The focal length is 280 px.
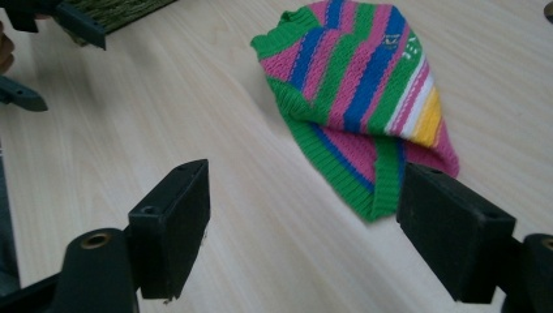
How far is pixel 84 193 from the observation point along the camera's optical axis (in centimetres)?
24.5

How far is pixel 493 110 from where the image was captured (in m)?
0.226

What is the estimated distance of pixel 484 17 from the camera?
0.272 metres

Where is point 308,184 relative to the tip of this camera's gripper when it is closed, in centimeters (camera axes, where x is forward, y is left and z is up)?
(10.7, -1.6, -1.5)

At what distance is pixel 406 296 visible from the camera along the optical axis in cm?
17.6

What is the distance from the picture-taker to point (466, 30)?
0.268 m

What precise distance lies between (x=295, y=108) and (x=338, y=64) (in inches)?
1.95

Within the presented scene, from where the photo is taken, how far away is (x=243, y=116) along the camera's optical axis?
259 mm

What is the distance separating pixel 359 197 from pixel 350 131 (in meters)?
0.051

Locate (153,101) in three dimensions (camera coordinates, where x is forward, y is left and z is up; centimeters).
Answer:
(28.4, 12.3, 5.5)

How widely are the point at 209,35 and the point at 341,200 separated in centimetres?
23.4

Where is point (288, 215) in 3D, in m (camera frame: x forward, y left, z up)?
(0.211, -0.010, -0.044)

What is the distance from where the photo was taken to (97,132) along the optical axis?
0.905 ft

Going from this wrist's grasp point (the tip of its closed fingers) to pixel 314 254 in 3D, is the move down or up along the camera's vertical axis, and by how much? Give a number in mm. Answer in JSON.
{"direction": "down", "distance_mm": 61}

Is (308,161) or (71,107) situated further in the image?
(71,107)

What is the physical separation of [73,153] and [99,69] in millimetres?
107

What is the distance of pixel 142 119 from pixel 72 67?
0.446 feet

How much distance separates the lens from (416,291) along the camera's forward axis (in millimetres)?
176

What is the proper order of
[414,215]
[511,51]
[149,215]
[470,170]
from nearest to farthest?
[149,215], [414,215], [470,170], [511,51]

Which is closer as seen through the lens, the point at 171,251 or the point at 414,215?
the point at 171,251

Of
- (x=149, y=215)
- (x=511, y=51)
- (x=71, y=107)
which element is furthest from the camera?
(x=71, y=107)

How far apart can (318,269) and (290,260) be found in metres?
0.020

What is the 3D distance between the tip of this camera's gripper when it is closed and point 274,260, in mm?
108

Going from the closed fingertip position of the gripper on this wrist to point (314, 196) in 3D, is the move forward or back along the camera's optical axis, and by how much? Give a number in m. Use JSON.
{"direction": "forward", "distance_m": 0.102}

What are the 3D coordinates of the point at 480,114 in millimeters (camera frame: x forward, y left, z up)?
(226, -164, 34)

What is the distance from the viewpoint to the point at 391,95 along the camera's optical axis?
0.697 ft

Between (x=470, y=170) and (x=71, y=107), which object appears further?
(x=71, y=107)
